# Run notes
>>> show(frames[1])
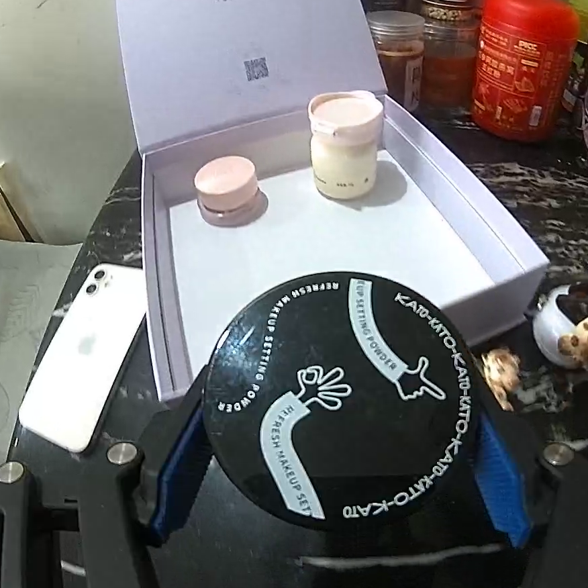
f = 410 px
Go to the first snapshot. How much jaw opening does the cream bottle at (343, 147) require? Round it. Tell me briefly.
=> Close to 5 cm.
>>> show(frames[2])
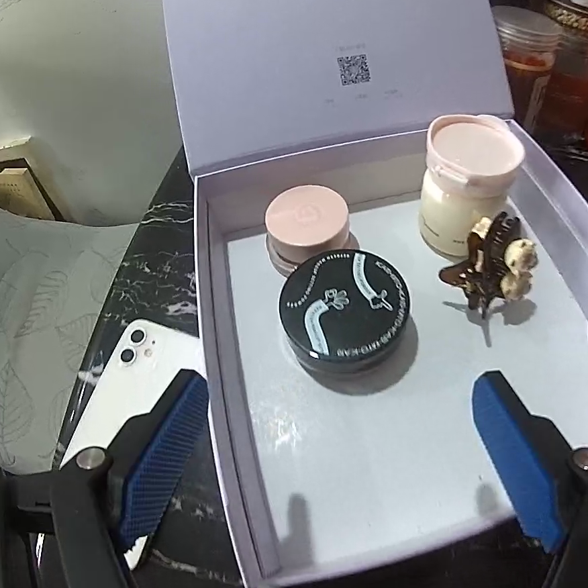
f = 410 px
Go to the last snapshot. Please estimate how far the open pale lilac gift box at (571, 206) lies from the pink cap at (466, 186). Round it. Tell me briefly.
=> About 8 cm apart.
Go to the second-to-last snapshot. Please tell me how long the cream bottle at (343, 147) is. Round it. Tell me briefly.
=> Probably 9 cm.
